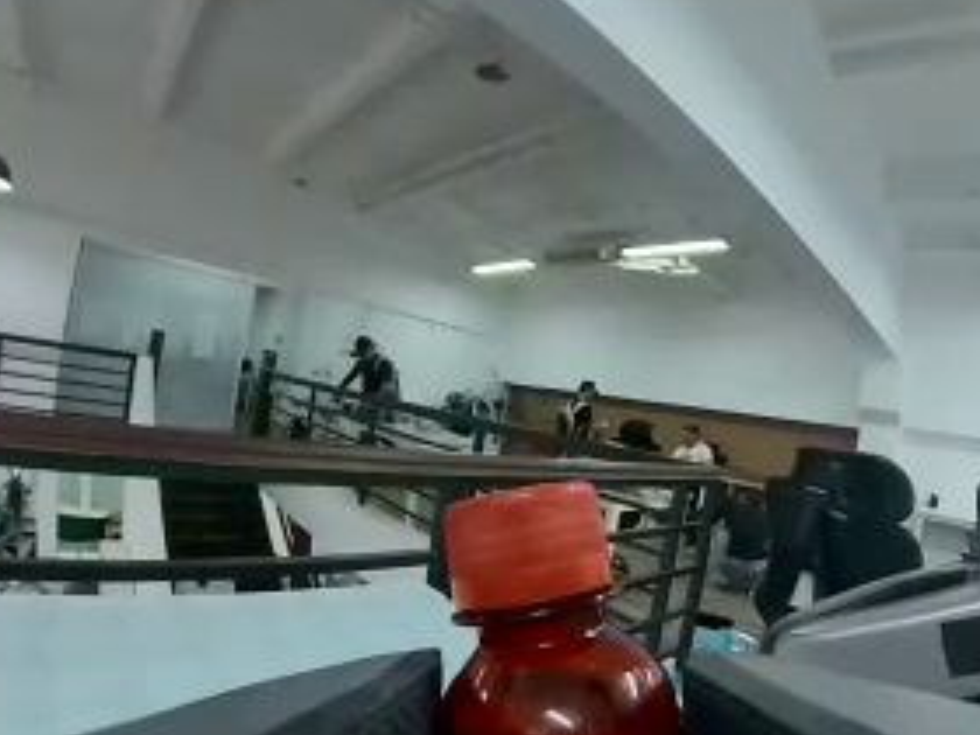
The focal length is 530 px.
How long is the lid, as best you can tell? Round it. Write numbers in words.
One inch.
